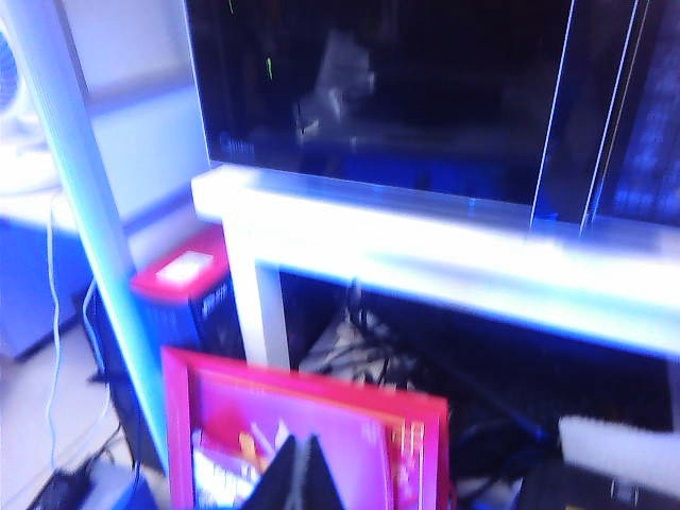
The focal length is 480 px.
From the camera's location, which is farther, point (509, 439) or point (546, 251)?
point (509, 439)

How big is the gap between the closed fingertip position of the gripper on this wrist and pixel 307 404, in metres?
0.47

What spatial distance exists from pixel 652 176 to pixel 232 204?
1.297 ft

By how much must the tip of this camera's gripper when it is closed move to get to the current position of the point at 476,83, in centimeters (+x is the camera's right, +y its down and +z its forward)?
(10.8, -16.7, 27.4)

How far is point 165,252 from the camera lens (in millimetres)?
718

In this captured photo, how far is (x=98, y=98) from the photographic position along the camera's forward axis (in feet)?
1.89

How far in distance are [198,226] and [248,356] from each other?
223 mm

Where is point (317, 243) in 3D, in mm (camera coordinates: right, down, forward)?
(-32, -10, 529)

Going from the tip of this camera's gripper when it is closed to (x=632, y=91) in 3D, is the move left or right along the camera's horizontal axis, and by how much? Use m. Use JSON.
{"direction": "right", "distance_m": 0.205}

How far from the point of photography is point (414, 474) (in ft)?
1.59

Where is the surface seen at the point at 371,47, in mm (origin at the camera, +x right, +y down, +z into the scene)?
(20, -164, 386)

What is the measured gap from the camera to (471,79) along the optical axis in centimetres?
37.0

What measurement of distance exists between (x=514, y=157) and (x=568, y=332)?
0.614 ft

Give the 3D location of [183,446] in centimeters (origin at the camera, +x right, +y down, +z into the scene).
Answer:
(-22.0, 26.2, 65.8)

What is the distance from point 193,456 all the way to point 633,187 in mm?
606

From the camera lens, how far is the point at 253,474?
0.61 meters

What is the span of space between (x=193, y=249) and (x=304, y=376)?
0.916ft

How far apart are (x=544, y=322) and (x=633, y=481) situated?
192mm

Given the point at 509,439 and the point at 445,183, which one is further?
the point at 509,439

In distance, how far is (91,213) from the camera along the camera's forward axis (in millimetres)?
598

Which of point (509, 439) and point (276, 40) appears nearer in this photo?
point (276, 40)

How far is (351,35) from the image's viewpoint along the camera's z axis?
38.7 cm

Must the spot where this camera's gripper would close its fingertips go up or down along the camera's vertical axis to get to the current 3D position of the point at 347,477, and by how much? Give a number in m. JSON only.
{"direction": "down", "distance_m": 0.206}

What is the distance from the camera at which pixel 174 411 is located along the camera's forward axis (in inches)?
25.62

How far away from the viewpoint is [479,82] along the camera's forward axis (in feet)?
1.21
